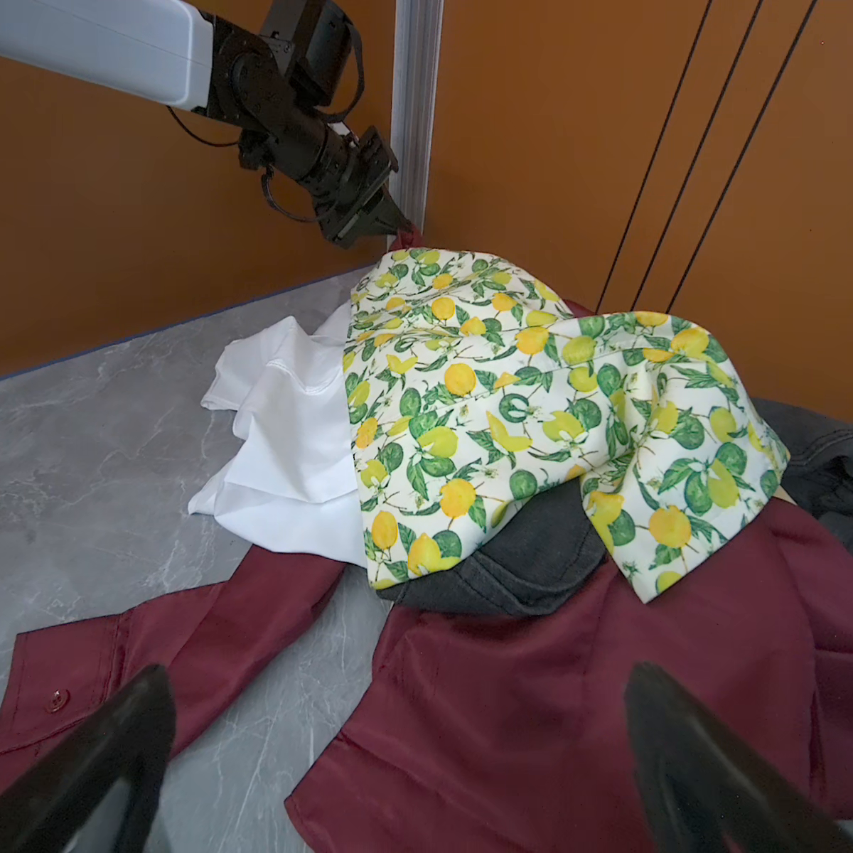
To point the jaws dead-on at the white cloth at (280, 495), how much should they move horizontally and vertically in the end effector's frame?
left: 0.082 meters, down: 0.115 meters
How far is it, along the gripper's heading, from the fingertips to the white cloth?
about 0.218 meters
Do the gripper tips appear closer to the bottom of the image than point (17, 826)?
no
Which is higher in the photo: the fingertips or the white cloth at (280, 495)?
the white cloth at (280, 495)
